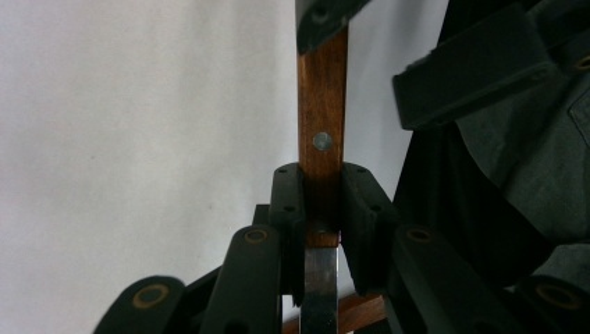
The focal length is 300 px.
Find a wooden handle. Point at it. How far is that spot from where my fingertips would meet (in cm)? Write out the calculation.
Where the fingertips would meet: pixel (320, 187), depth ≈ 11.4 cm
Wooden handle: pixel (322, 63), depth ≈ 7.7 cm
Forward = object depth - fingertip depth = 7.7 - 11.4 = -3.7 cm
Right of the fingertips ≈ -0.3 cm
Down from the fingertips ≈ -3.4 cm
Distance = √(forward² + right² + down²) = √((-3.7)² + (-0.3)² + (-3.4)²) = 5.0 cm
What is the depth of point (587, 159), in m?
0.193
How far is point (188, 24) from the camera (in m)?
0.129
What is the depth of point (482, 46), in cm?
8.7
